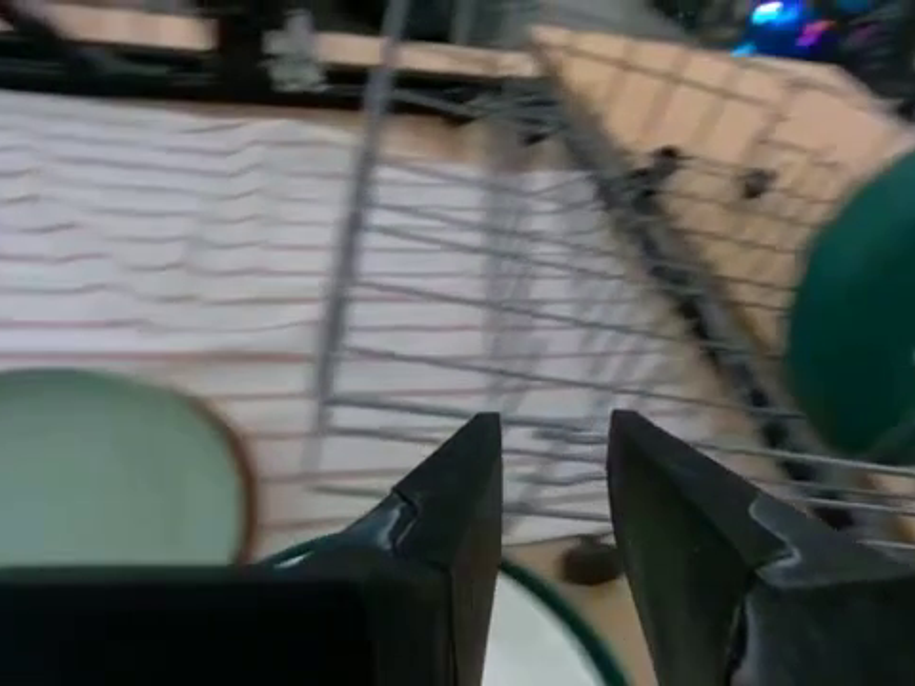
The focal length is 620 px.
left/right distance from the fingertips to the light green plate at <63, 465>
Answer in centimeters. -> Looks like 25.7 cm left.
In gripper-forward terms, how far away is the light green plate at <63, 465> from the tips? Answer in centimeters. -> 20.1 cm along the approach axis.
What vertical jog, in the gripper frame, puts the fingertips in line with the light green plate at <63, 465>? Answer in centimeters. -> The light green plate at <63, 465> is 12.7 cm down.
